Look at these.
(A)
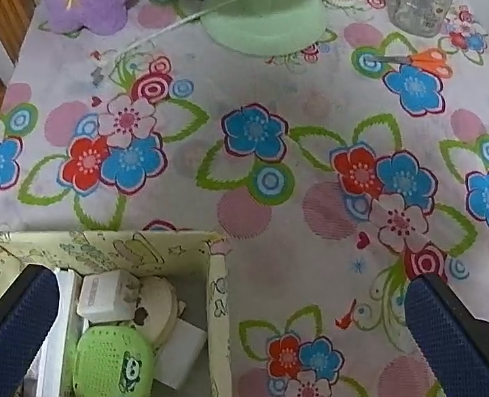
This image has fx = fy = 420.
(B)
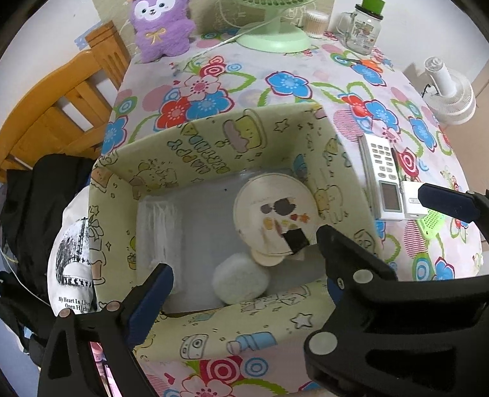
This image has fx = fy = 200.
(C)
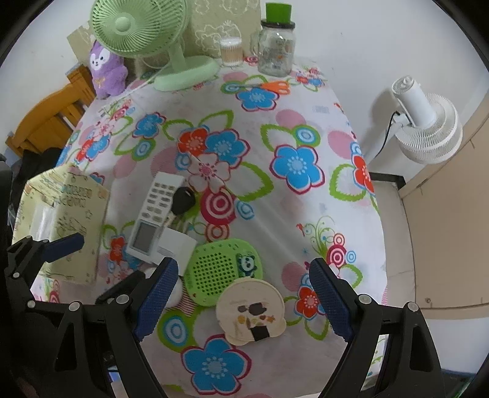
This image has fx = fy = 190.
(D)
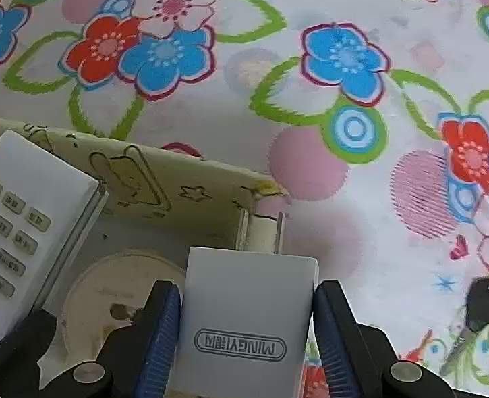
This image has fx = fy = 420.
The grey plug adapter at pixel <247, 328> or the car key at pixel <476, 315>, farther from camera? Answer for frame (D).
car key
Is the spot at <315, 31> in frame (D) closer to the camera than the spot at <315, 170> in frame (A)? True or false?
true
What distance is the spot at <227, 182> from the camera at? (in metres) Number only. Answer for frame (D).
0.17
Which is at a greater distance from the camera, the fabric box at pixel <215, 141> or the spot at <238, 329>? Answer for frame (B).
fabric box at pixel <215, 141>
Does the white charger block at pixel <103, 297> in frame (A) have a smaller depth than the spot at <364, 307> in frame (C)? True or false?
false
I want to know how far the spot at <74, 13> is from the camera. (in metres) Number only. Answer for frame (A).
0.49
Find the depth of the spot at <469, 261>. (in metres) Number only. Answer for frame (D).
0.26
